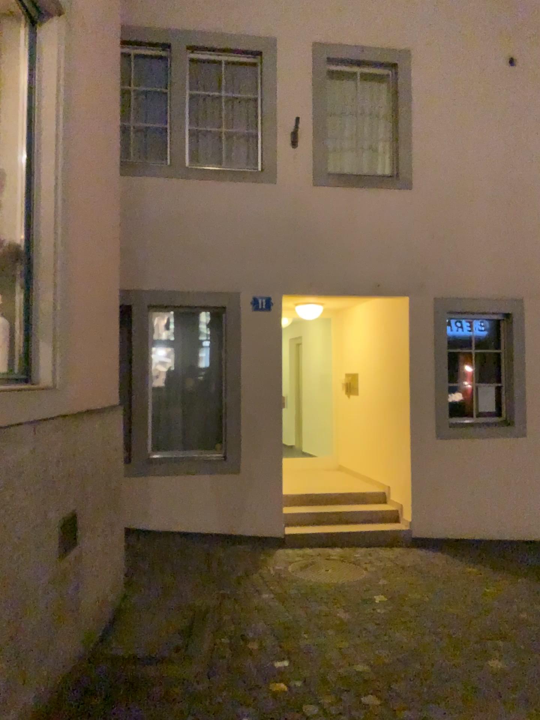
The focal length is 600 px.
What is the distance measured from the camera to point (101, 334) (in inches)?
161

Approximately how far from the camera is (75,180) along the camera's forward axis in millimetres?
3600

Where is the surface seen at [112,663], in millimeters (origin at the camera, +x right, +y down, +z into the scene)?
(-872, 1738, 3357)

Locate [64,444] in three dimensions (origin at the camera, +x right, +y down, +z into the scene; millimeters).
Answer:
(-1076, 486, 3170)

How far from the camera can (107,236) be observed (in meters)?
4.28

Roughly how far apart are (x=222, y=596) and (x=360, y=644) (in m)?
1.21

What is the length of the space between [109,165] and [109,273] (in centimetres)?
76

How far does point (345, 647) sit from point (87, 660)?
1.50 meters

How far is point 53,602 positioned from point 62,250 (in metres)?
1.78

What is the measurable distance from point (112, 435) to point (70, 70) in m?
2.43

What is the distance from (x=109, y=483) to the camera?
428 centimetres

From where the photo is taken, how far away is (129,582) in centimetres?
464

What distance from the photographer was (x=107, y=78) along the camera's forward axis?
4121mm

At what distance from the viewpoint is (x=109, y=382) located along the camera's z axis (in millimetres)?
4309

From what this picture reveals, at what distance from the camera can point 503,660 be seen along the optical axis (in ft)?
11.5

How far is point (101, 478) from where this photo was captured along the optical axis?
13.1ft

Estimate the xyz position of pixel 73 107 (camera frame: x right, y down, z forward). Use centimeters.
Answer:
(-117, -147, 361)
